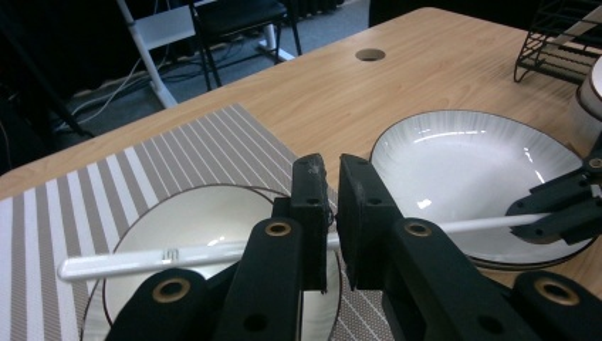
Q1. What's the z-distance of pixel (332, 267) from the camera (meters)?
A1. 0.223 meters

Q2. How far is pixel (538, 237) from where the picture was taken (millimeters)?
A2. 150 millimeters

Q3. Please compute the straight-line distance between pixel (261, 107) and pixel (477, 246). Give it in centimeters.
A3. 31.4 centimeters

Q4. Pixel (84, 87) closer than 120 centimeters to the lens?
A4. no

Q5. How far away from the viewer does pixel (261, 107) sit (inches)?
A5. 17.1 inches

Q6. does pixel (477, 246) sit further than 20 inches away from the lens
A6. no

